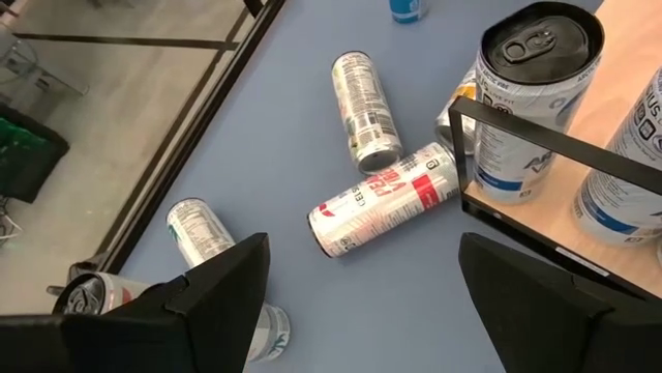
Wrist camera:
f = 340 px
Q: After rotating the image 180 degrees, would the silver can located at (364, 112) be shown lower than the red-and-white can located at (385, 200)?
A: Yes
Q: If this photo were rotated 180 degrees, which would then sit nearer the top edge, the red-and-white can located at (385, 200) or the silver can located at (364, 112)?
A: The red-and-white can
